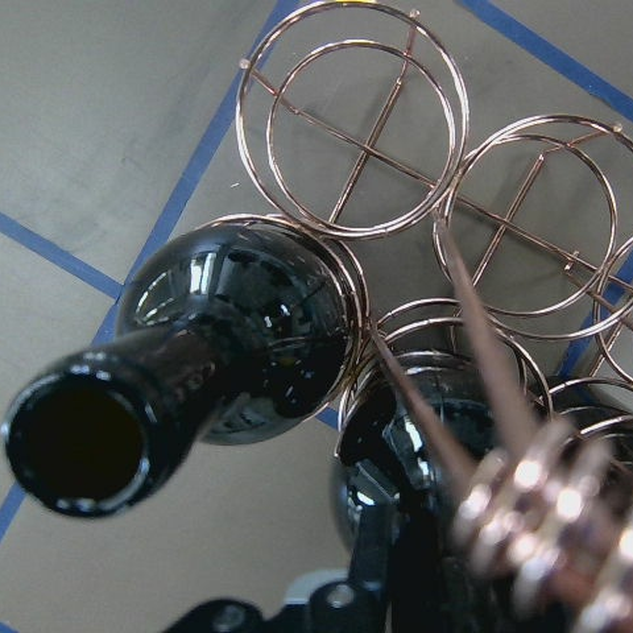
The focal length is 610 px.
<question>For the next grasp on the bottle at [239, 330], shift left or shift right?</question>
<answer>left</answer>
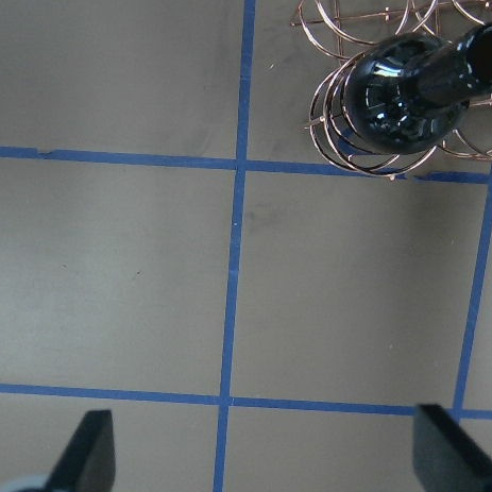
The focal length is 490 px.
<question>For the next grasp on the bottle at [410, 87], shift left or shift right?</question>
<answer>right</answer>
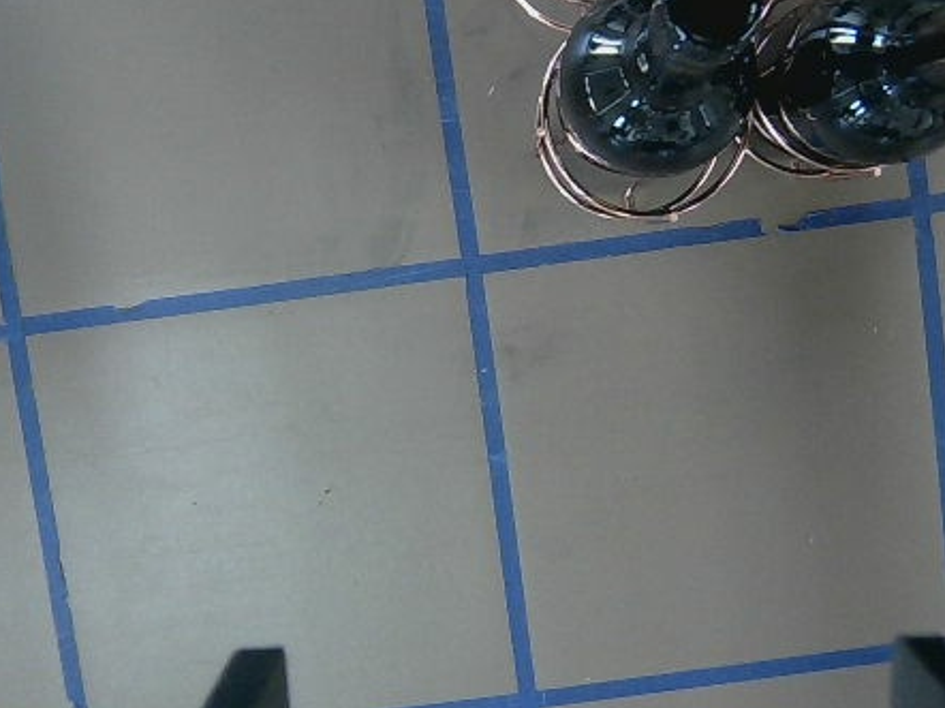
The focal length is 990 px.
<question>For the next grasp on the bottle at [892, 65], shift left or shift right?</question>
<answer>right</answer>
